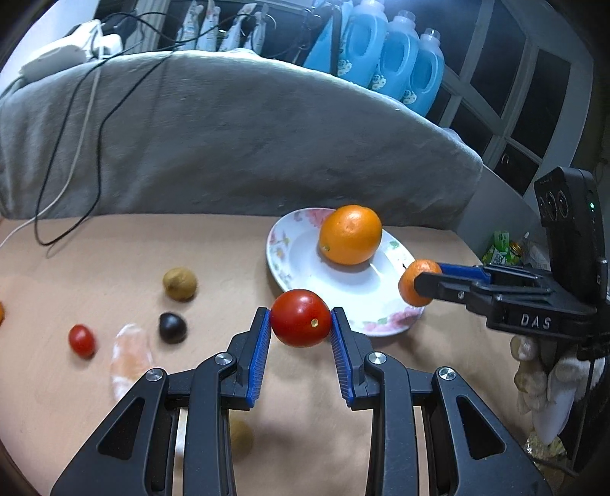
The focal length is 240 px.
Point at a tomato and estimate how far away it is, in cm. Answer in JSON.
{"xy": [300, 323], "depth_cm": 10.1}
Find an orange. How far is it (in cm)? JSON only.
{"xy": [350, 234], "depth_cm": 23.1}
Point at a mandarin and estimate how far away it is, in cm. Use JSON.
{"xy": [410, 284], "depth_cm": 16.8}
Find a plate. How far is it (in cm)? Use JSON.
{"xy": [366, 305], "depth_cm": 22.9}
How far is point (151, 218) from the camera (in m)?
0.237
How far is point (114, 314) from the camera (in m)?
0.146
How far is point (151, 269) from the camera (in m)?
0.191
